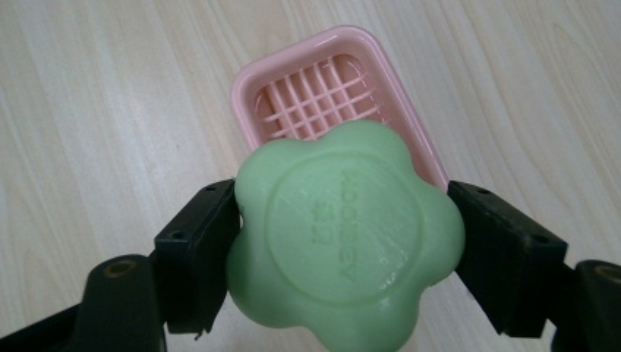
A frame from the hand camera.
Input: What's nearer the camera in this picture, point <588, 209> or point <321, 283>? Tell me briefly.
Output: Comparing point <588, 209> and point <321, 283>, the smaller distance from the camera belongs to point <321, 283>.
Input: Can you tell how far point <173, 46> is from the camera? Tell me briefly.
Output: From the viewpoint of this photo, point <173, 46> is 7.8 inches away.
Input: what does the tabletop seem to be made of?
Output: wood or wood-look laminate
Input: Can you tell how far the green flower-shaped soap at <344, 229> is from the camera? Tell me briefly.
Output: The camera is separated from the green flower-shaped soap at <344, 229> by 2.8 inches.
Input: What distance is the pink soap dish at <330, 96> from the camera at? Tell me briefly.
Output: The depth of the pink soap dish at <330, 96> is 7.0 inches.
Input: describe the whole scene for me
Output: A black two-jaw gripper is holding a green, flower-shaped bar of soap with markings stamped into its top. Below it, a pink soap dish with a grid base sits partly hidden on a light wood-grain surface. Nothing else is on the visible part of the surface.
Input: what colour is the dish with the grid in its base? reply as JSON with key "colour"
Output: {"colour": "pink"}
